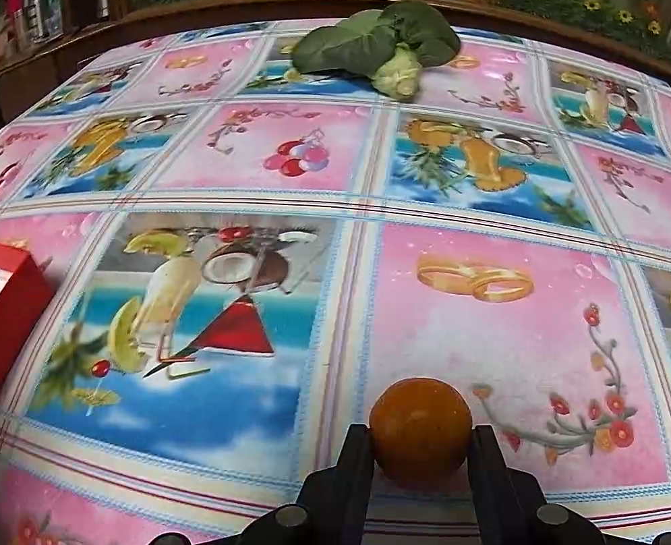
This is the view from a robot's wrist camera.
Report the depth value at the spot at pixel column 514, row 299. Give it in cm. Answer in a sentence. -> The depth of the spot at pixel column 514, row 299 is 17 cm.
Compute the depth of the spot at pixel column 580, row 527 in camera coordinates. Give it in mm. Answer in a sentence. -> The spot at pixel column 580, row 527 has a depth from the camera of 58 mm.
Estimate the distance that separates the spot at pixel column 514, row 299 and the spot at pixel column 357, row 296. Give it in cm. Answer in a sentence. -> From the spot at pixel column 514, row 299 to the spot at pixel column 357, row 296 it is 7 cm.
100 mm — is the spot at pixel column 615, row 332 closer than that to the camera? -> No
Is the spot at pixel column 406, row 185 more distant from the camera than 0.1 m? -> Yes
